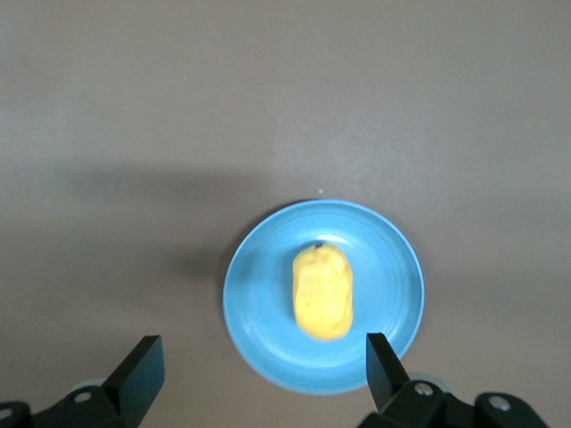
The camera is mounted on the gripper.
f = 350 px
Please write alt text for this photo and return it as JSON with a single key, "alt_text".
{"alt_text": "A yellow fruit- or vegetable-like object on a round blue plate, with black gripper fingers at the bottom edge of the view."}
Straight-line distance, gripper fingertips to the potato seen at (x=323, y=292)? (Unit: inches)
approximately 5.8 in
left or right of the gripper, the plate seen at (x=260, y=308)?
left
How much does the wrist need to advance for the fingertips to be even with the plate seen at (x=260, y=308)? (Unit: inches)
approximately 6.9 in
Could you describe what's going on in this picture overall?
A round blue plate sits on a plain grayish-brown surface, with a single yellow item that looks like a fruit or vegetable resting on it. Two dark gripper fingers reach in from the bottom corners of the view. The rest of the surface is bare apart from some soft shadows.
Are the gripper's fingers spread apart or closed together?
Spread apart
